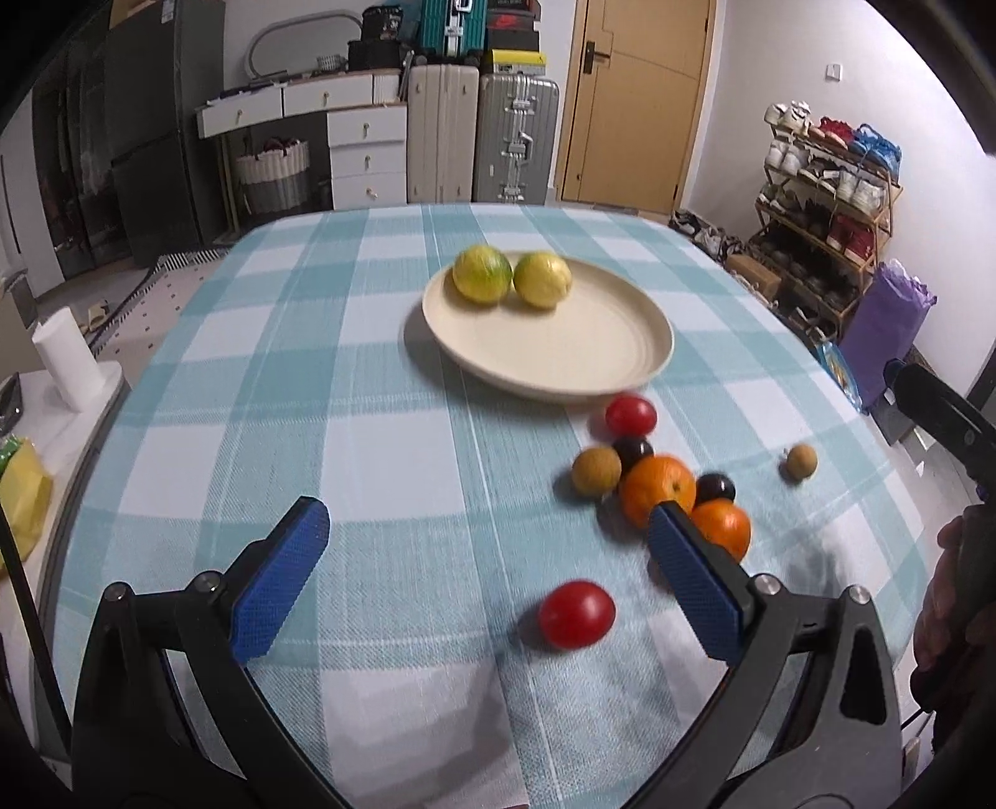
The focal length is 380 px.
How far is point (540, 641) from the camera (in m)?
0.16
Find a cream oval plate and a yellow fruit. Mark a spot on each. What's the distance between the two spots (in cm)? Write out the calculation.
Cream oval plate: at (607, 341), depth ~ 33.3 cm
Yellow fruit: at (541, 279), depth ~ 33.0 cm
Gap across the image ~ 8.1 cm
Depth gap = 33.3 - 33.0 = 0.3 cm
Distance = sqrt(gap across the image**2 + depth gap**2) = sqrt(8.1**2 + 0.3**2) = 8.1 cm
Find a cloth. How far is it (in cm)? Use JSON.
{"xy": [302, 374], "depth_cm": 27.9}
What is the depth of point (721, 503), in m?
0.18
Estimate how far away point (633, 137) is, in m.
1.97
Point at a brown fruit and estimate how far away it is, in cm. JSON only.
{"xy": [596, 470], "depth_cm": 20.7}
